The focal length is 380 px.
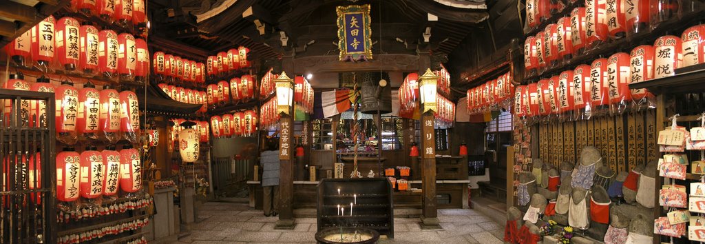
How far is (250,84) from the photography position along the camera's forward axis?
1598 centimetres

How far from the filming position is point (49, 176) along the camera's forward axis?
5027 millimetres

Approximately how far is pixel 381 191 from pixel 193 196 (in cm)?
566

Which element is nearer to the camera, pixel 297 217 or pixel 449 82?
pixel 297 217

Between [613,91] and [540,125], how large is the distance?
9.73 feet

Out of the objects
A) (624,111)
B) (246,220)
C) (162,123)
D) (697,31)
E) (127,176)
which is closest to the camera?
(697,31)

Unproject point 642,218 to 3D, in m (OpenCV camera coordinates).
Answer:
(3.92, 1.30, 5.07)

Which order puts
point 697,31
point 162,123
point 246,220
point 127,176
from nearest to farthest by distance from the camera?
point 697,31 < point 127,176 < point 246,220 < point 162,123

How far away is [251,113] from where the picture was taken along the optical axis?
51.8 feet

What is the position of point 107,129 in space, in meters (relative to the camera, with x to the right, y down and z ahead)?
(-4.18, 0.12, 6.41)

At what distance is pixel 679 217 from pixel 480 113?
31.2ft

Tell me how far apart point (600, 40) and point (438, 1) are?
435 cm

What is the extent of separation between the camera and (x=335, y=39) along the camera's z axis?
11.5m

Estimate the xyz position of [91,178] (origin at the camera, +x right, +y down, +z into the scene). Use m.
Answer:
(-4.20, 0.92, 6.05)

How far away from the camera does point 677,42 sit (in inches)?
181

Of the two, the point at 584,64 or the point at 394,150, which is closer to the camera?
the point at 584,64

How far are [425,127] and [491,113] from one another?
446 cm

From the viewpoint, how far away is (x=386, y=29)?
1130 cm

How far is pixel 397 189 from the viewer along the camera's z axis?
12172mm

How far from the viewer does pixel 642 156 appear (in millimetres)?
5574

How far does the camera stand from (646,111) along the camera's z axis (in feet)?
18.2

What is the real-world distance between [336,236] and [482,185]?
9709mm

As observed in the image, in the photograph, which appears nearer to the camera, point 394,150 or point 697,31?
point 697,31
